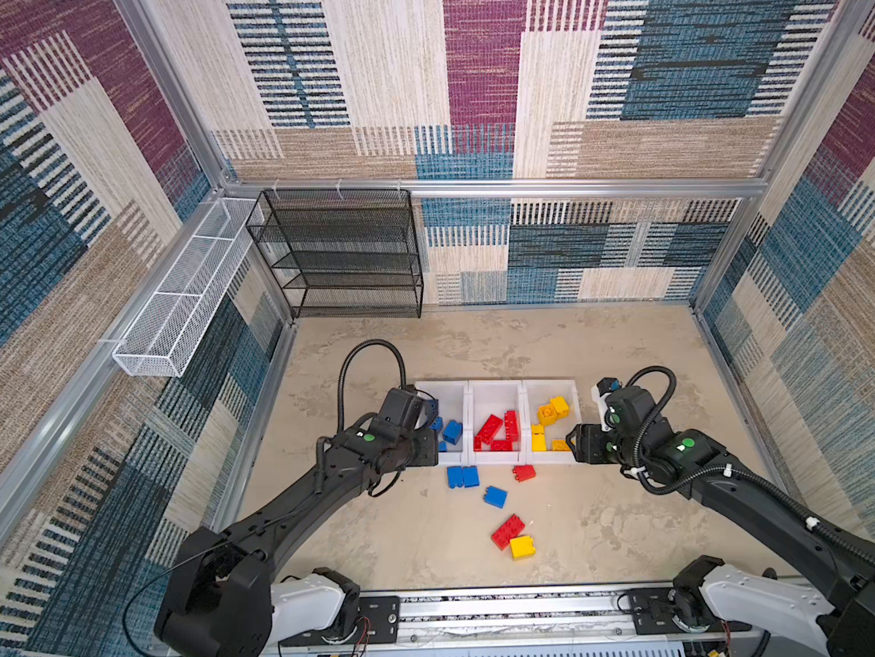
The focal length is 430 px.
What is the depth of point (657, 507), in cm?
86.8
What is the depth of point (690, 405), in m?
1.021
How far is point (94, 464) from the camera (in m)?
0.638
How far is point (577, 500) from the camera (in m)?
0.882
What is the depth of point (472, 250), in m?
1.129
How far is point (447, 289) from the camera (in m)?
1.217
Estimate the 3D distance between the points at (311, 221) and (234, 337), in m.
0.328
